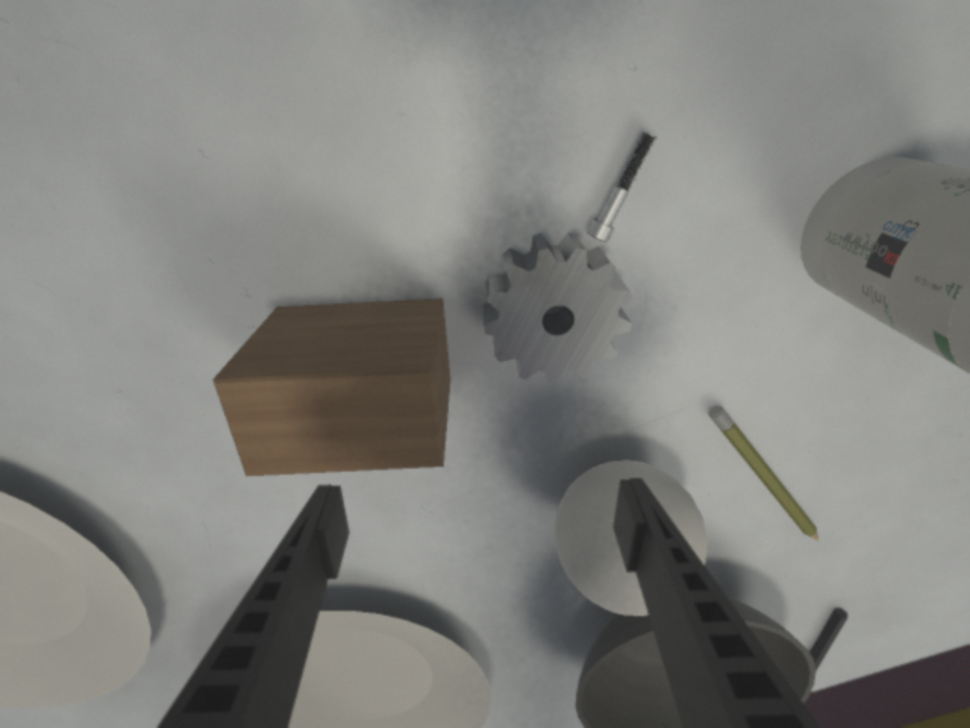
If the end effector travels 9 inches straight along where it's pointed, does it stop short of the driver bit located at x=828, y=636? Return a boolean. Answer: False
If I'm the end effector, what's the offset to the block located at x=340, y=389 from my fingertips? Answer: Left 1.7 inches / up 0.5 inches / forward 1.6 inches
Say the move that gets the fingers lined up with the plate located at x=387, y=677. Answer: Left 2.4 inches / down 9.5 inches
To get the tool pointing straight at the bolt located at x=620, y=191, which way do I go and by how much? Answer: Right 2.1 inches / up 2.4 inches
How far sideways, vertically and forward or back is the ball located at x=596, y=539 from the tool tip? Answer: Right 1.9 inches / down 2.6 inches / forward 1.9 inches
Along the approach direction, how far must the gripper still advance to reach the gear located at x=561, y=328? Answer: About 3.4 inches
Aligning with the gear located at x=561, y=328. Lateral correction? Vertical correction? Answer: Right 1.3 inches / up 0.4 inches
Is the fingertip distance to the pencil located at x=763, y=470 shorter than 3 inches? Return a boolean. Answer: False
